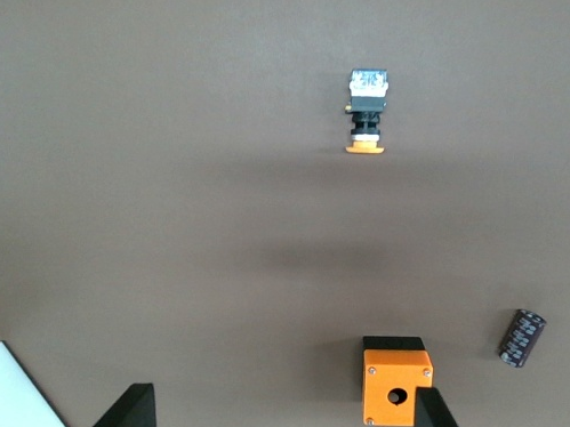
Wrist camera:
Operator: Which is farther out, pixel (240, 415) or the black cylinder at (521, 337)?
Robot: pixel (240, 415)
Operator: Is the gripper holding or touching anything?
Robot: It doesn't appear to be holding anything.
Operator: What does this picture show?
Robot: A plain grey-brown surface holds a push-button switch with a yellow-orange cap, an orange and black box with a round hole, and a small dark cylinder with pale printing, with dark gripper fingers at the bottom edge.
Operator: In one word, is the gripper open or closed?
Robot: Open
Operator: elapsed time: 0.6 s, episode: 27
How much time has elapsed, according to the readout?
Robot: The elapsed time is 0.6 s.
